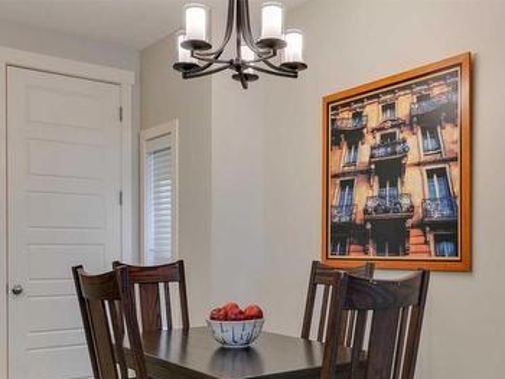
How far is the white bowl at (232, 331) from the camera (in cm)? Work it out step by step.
Edges: (208, 326), (263, 324)
Actual size ≈ 22.0 cm
Apparent size = sqrt((263 - 208)^2 + (326 - 324)^2) = 55 px
Focal length ≈ 570 px
Depth = focal length * actual size / apparent size = 570 * 22.0 / 55 = 228.0 cm
